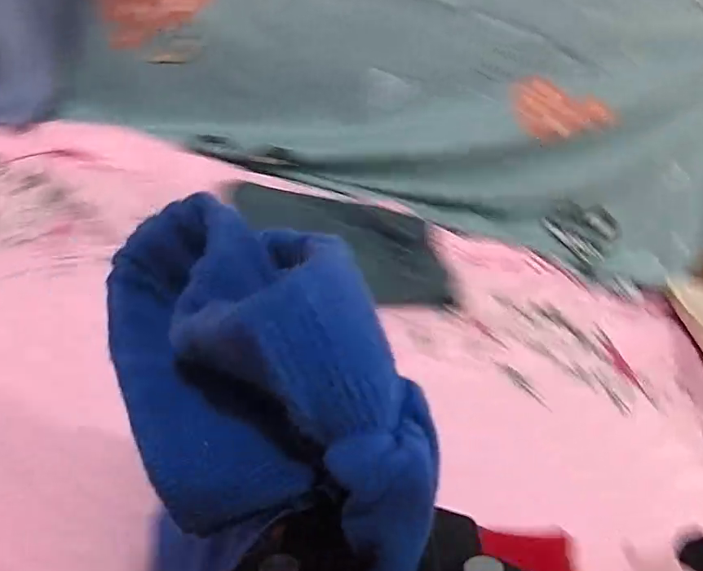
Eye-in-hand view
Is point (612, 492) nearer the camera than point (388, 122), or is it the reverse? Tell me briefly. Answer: Between point (612, 492) and point (388, 122), the lens is nearest to point (612, 492).
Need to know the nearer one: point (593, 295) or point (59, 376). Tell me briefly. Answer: Of the two, point (593, 295) and point (59, 376), the one nearest the camera is point (59, 376).
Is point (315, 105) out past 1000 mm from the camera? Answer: no
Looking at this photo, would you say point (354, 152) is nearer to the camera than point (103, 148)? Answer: no
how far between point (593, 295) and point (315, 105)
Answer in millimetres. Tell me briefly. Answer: The actual distance between point (593, 295) and point (315, 105) is close to 533 mm.
